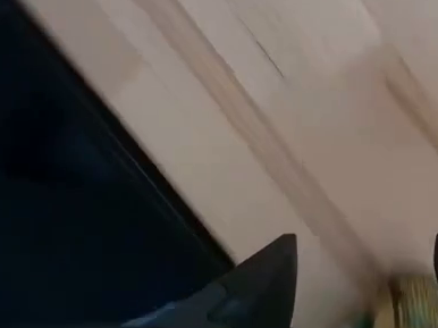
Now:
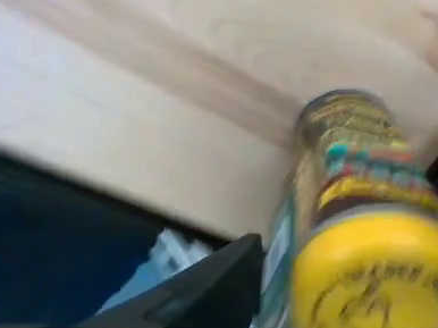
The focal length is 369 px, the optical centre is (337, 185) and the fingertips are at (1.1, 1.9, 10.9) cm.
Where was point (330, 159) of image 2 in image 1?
[412, 326]
